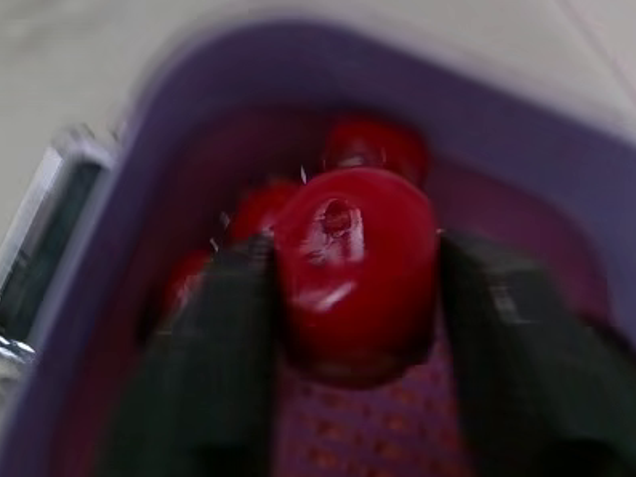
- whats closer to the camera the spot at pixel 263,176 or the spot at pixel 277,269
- The spot at pixel 277,269
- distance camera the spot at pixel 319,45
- 138 mm
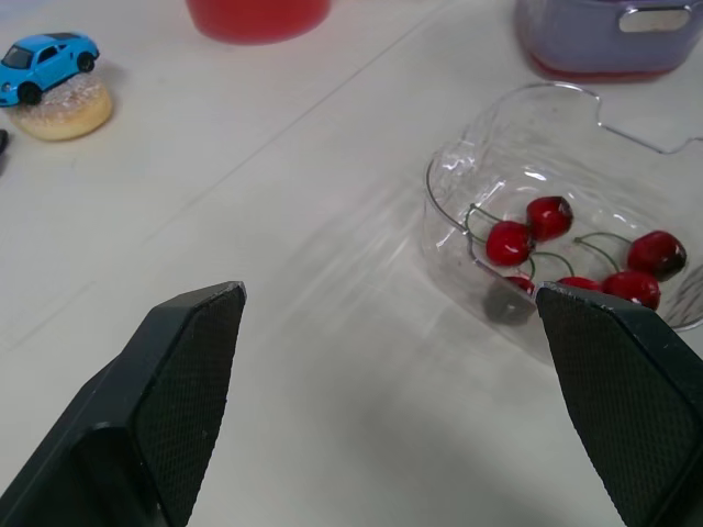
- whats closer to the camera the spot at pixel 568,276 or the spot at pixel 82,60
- The spot at pixel 568,276
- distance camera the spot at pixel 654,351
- 65 mm
